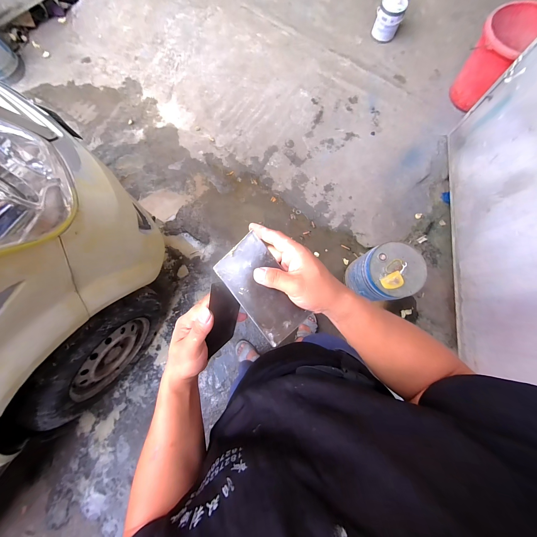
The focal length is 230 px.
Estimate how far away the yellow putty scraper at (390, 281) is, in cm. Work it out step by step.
Endpoints: (381, 285), (403, 276)
True size: about 10.5 cm
Size in the image = sqrt((403 - 381)^2 + (285 - 276)^2) = 24 px
Depth = focal length * true size / size in the image = 230 * 10.5 / 24 = 100.6 cm
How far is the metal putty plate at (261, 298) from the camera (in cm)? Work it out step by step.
Endpoints: (232, 248), (295, 330)
True size: about 13.4 cm
Size in the image = sqrt((295 - 232)^2 + (330 - 248)^2) = 103 px
Depth = focal length * true size / size in the image = 230 * 13.4 / 103 = 29.9 cm
